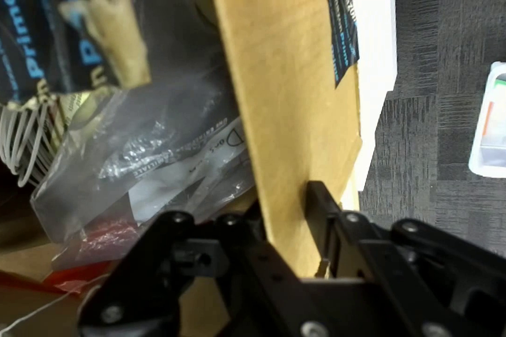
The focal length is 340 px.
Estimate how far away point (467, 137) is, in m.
1.165
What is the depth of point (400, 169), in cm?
132.4
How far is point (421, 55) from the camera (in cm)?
110.9
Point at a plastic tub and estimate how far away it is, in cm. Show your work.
Location: (499, 164)
Edges: (497, 62), (497, 178)
Size in the image = 178 - 62 = 116 px
Physical size ≈ 35.7 cm
Distance = focal length * physical size / size in the image = 340 * 35.7 / 116 = 104.6 cm
